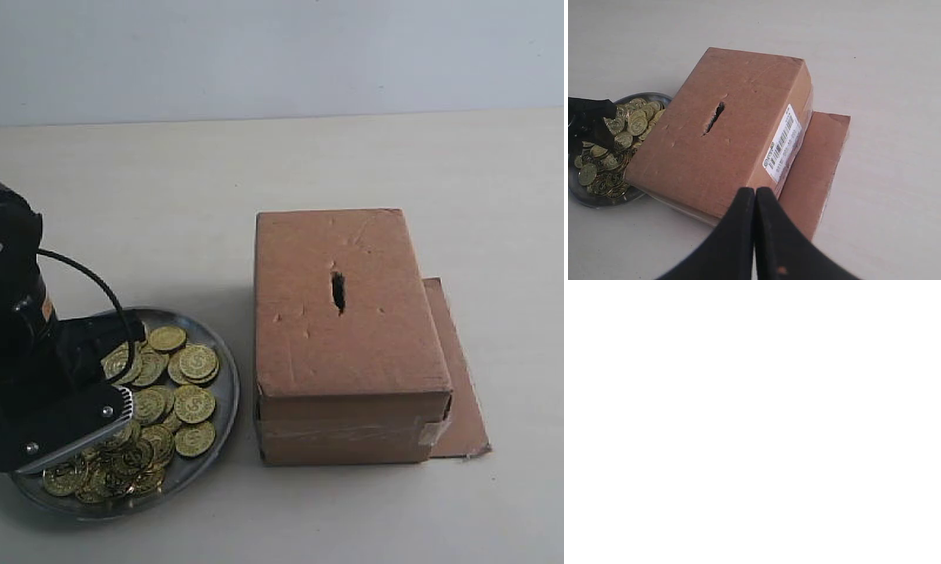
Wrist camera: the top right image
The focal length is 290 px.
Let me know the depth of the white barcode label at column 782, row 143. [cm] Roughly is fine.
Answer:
approximately 30 centimetres
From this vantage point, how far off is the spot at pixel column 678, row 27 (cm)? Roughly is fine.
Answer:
approximately 61 centimetres
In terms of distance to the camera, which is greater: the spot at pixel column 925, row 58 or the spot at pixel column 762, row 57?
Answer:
the spot at pixel column 925, row 58
